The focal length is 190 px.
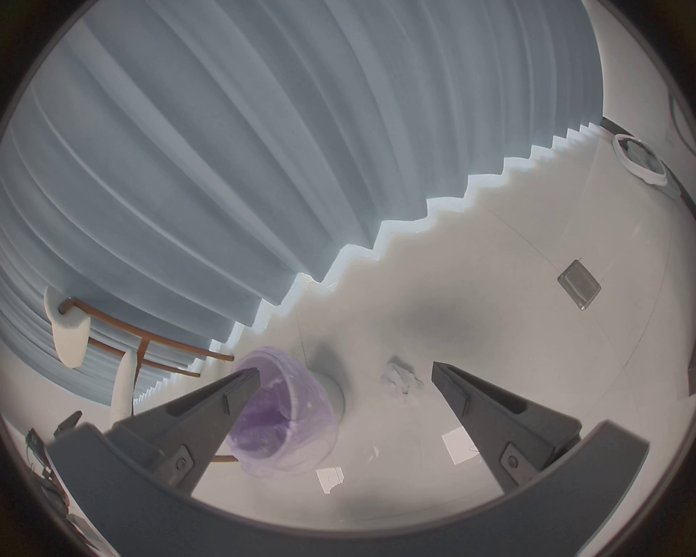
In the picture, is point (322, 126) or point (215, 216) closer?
point (322, 126)

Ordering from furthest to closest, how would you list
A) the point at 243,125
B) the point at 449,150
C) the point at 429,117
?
the point at 449,150 > the point at 429,117 > the point at 243,125

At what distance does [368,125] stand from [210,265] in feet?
1.874

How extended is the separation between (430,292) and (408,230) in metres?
0.255

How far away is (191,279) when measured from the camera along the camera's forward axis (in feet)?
1.694

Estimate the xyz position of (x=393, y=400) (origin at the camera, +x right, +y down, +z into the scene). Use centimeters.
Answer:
(11.5, 30.7, 41.1)

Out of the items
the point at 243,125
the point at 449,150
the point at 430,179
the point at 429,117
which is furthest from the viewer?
the point at 430,179

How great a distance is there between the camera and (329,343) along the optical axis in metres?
0.573

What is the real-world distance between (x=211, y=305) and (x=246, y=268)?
0.686ft

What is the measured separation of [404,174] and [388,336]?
45.9 cm

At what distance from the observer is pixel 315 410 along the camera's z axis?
0.945 feet

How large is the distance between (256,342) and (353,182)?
709 mm

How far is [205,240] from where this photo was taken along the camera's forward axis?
17.31 inches

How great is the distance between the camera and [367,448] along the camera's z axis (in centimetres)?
37.0

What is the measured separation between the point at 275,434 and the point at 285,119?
1.978ft

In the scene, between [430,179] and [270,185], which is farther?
[430,179]

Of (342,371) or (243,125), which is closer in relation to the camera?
(243,125)

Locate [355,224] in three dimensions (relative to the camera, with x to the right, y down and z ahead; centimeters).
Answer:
(2.3, -16.5, 56.1)

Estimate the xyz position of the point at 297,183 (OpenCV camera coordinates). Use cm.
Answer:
(-14.0, -26.6, 48.1)

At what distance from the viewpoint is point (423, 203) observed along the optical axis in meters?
0.562

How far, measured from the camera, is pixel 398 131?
369 millimetres

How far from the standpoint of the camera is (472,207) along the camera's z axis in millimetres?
563

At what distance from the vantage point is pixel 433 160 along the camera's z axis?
498 mm
